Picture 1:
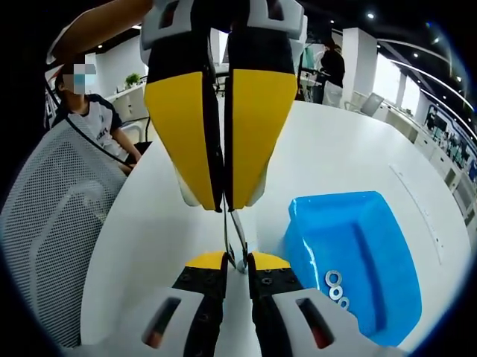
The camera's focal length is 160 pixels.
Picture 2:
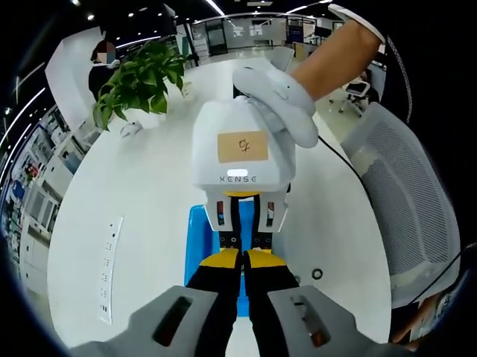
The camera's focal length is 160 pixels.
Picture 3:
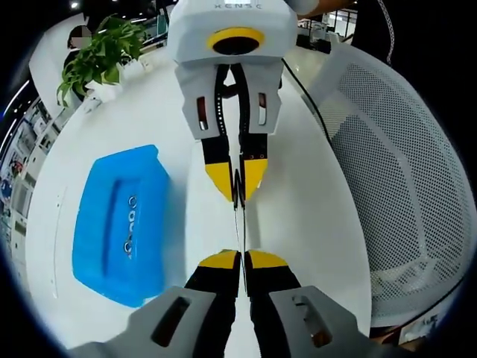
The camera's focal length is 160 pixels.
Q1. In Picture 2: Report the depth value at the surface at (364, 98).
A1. Roughly 154.7 centimeters.

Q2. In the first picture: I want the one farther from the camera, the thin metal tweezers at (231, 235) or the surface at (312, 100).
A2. The more distant is the surface at (312, 100).

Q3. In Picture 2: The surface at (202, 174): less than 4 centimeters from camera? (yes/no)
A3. no

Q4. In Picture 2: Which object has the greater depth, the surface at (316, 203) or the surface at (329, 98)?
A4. The surface at (329, 98) is further.

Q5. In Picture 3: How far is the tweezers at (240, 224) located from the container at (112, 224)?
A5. About 17.6 centimeters.

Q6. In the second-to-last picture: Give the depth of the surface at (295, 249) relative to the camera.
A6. It's about 23.0 centimeters away.

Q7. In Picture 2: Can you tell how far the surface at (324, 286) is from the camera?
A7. The depth is 18.0 centimeters.

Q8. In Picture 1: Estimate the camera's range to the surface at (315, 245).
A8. The camera is 14.2 centimeters from the surface at (315, 245).

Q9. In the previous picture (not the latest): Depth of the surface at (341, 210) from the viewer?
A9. 25.6 centimeters or so.

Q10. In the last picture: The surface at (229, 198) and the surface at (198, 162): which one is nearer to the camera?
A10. I'd say the surface at (229, 198).

